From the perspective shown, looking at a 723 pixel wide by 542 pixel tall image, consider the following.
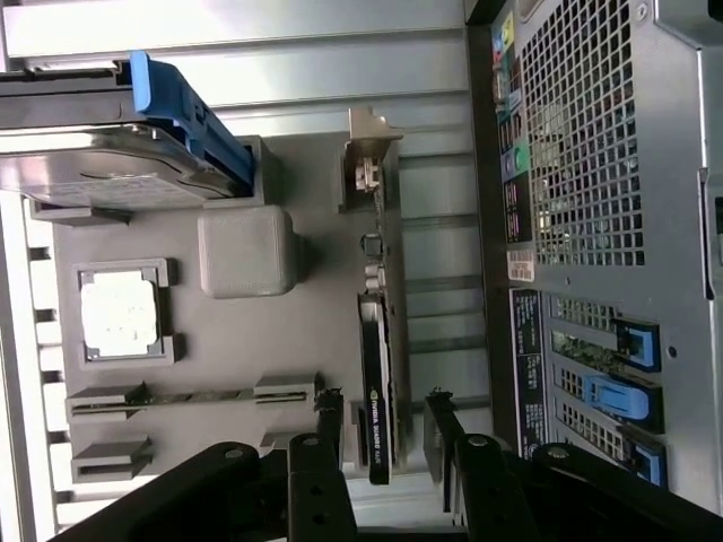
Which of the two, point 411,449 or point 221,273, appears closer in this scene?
point 221,273

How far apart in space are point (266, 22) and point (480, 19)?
131 mm

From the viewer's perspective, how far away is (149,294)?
0.853 ft

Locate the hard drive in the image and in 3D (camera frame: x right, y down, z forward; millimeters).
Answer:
(102,169), at (-93, -38, 159)

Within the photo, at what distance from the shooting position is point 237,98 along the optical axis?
0.278 metres

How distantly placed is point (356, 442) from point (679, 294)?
0.581 ft

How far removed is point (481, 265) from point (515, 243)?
30 millimetres

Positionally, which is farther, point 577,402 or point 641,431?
point 577,402

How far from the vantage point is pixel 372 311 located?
0.205 metres

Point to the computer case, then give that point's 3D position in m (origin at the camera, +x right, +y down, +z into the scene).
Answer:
[599, 226], at (0.093, -0.020, 0.172)

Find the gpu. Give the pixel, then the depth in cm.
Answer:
[376, 373], 20.4 cm

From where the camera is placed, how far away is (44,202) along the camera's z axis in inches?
8.79

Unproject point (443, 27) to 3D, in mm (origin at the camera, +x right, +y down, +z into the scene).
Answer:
(52, -155, 275)

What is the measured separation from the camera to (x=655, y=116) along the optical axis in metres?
0.134

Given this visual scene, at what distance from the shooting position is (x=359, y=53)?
277mm

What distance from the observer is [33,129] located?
128mm

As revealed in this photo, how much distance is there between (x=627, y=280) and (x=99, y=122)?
0.177 m

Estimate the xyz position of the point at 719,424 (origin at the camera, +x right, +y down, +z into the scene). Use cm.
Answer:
(9.8, 4.0, 12.0)

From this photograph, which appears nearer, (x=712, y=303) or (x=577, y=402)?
(x=712, y=303)

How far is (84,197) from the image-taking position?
208 millimetres

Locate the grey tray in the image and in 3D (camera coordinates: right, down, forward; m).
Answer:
[305,328], at (-0.034, 0.032, 0.276)
